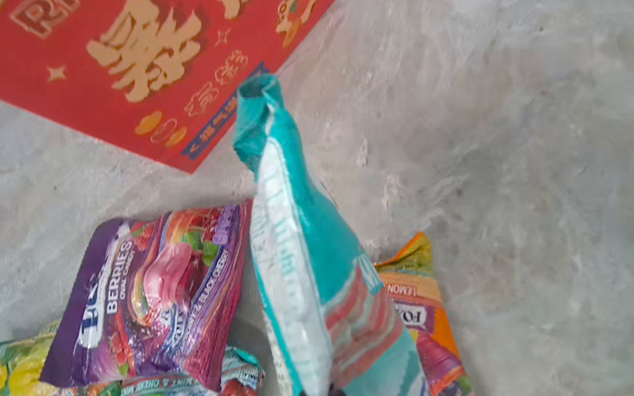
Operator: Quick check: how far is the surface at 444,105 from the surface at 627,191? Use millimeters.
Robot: 135 mm.
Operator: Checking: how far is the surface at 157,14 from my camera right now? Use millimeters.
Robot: 221 mm.
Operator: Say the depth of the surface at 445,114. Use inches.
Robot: 12.5 in.
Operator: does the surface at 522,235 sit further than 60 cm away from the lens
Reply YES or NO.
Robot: NO.
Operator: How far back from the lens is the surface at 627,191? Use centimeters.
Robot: 26.8 cm.
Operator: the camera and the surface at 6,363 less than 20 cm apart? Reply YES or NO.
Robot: NO.
